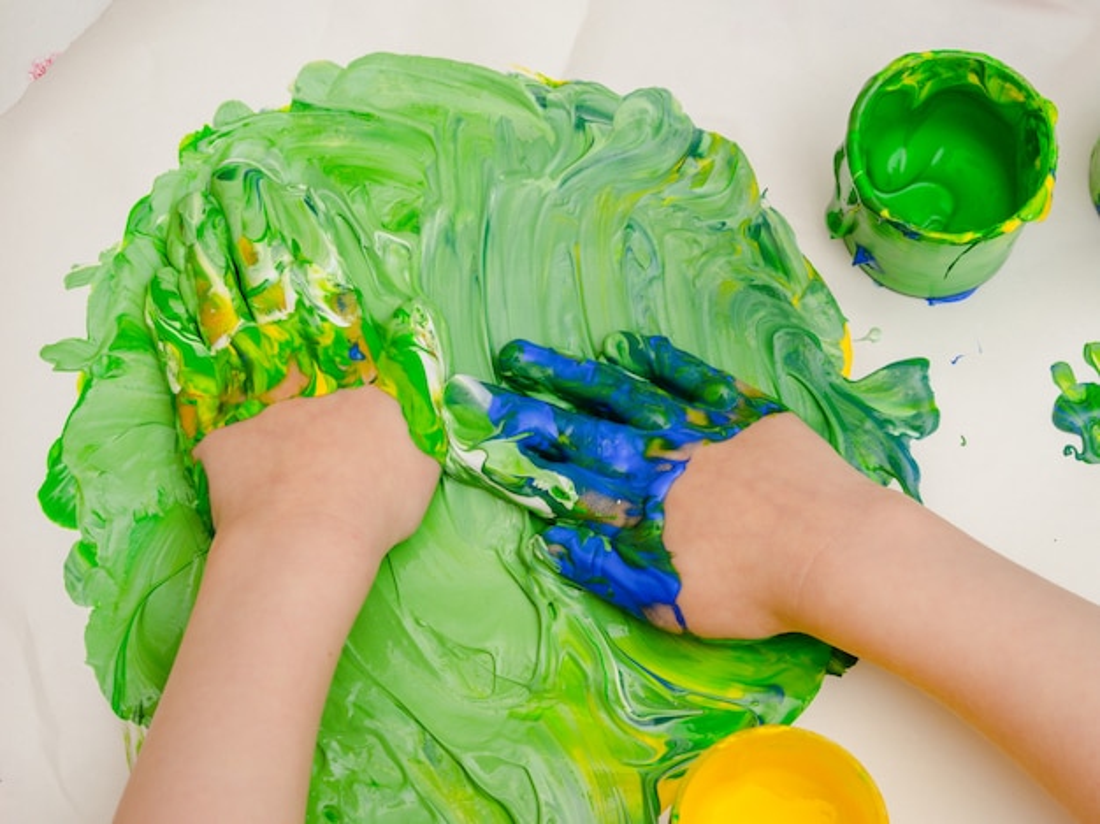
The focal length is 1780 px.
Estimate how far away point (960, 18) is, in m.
0.552
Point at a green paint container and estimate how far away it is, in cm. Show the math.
Pixel: (942, 171)
Opposite edges: (886, 285), (997, 60)
Apparent size = √((997 - 886)² + (285 - 60)²) = 251 px
Real size ≈ 7.2 cm
Distance = focal length · real size / apparent size = 1780 · 7.2 / 251 = 51.1 cm
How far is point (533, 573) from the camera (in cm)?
48.7
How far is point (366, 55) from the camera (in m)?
0.540
